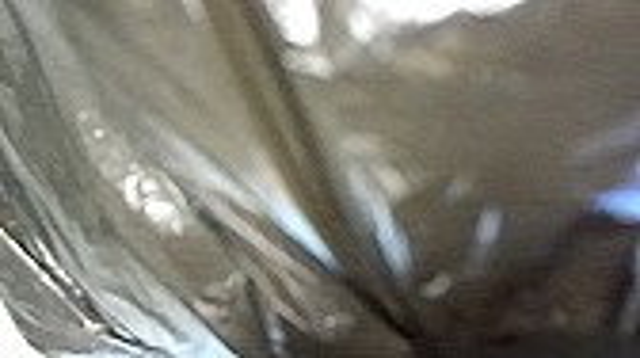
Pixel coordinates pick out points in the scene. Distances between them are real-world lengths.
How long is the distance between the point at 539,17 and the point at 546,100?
0.015m

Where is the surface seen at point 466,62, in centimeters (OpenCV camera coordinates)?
(2.7, -2.1, 6.3)

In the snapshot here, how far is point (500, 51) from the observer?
6.2 centimetres

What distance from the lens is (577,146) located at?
0.215ft

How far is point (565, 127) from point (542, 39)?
0.017m

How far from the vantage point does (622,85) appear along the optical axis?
0.062 m

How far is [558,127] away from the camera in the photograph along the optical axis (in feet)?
0.213

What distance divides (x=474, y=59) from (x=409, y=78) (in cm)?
1.2

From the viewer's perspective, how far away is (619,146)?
6.5 cm

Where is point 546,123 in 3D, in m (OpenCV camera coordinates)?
(0.043, -0.010, 0.065)

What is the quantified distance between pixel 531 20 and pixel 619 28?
0.014 m

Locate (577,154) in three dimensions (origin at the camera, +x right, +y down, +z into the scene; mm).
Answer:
(50, -5, 67)

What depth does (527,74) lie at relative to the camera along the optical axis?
63mm

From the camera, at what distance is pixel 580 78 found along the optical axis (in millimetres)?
62

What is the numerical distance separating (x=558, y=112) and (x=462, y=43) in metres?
0.022

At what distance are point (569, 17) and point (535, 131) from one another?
20 mm

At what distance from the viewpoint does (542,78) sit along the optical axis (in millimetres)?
63

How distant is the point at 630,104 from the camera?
63mm
